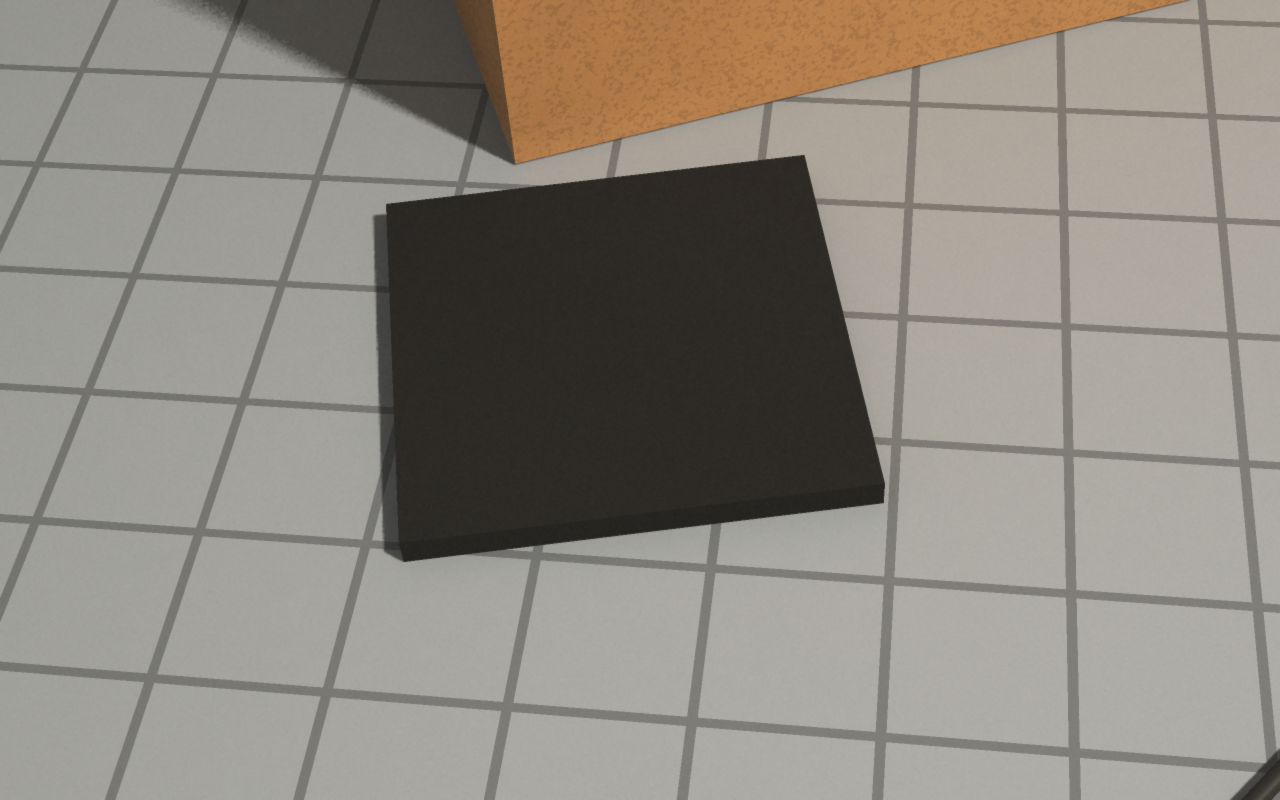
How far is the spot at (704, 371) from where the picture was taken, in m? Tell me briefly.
Somewhere near 0.449 meters.
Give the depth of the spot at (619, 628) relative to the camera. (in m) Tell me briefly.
That's 0.413 meters.
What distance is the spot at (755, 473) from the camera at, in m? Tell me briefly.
Roughly 0.429 meters from the viewpoint.
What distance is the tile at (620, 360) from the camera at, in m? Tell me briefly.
It's 0.452 meters away.
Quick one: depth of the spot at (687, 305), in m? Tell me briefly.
About 0.462 meters.
